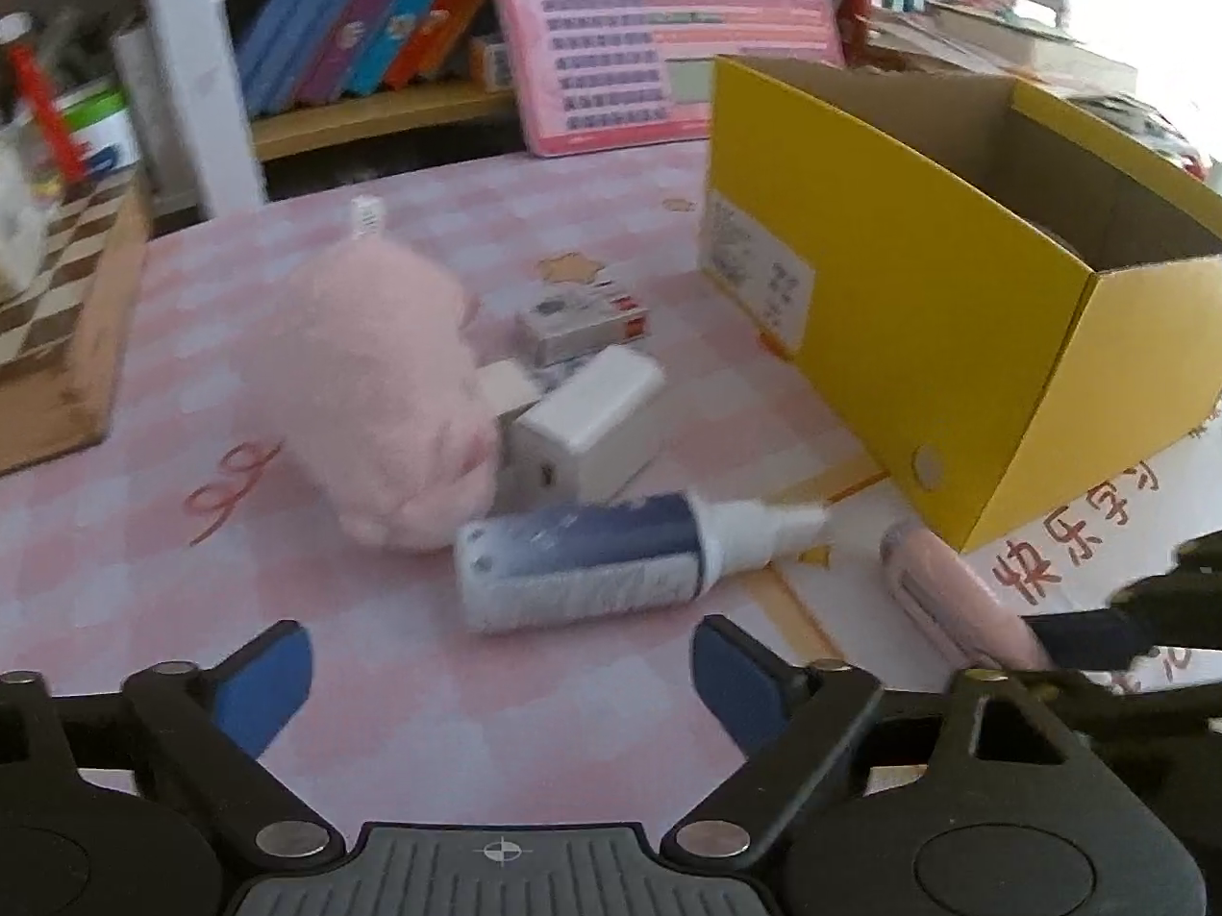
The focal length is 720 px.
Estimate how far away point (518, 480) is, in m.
0.239
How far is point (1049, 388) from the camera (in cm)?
16.6
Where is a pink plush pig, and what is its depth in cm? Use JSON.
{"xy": [367, 367], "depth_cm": 20.9}
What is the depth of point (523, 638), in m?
0.217
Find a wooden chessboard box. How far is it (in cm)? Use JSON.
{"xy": [14, 388], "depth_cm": 26.5}
